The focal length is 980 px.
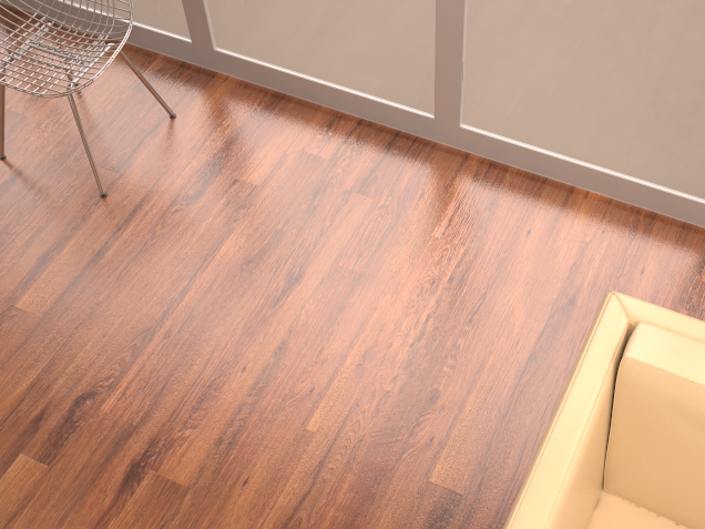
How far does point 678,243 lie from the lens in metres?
3.24

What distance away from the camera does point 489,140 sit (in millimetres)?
3447

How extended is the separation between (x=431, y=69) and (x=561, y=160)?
54cm

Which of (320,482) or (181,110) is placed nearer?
(320,482)

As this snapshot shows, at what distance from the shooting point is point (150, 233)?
11.2 ft

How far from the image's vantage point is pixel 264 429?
2.89m

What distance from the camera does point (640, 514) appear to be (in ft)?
7.35

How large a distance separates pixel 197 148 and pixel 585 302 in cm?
152

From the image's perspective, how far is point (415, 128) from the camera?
3.58 meters

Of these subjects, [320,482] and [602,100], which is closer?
[320,482]

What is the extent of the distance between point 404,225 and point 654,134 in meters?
0.88

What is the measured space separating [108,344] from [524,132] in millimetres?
1549

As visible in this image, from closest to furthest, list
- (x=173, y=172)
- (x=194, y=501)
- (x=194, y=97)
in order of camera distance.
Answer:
(x=194, y=501)
(x=173, y=172)
(x=194, y=97)

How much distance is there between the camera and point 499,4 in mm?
3013

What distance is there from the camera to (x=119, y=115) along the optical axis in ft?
12.4

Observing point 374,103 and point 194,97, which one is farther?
point 194,97

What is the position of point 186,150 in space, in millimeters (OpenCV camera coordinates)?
(-605, -417, 3646)

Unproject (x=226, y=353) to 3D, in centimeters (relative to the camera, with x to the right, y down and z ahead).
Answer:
(-39, 28, 307)

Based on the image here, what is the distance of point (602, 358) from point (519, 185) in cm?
148

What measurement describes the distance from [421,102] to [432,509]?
148 cm

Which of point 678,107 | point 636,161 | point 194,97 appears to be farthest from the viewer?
point 194,97

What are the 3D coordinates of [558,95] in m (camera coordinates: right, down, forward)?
(0.67, -0.54, 3.16)

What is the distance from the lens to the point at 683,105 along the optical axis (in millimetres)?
2954
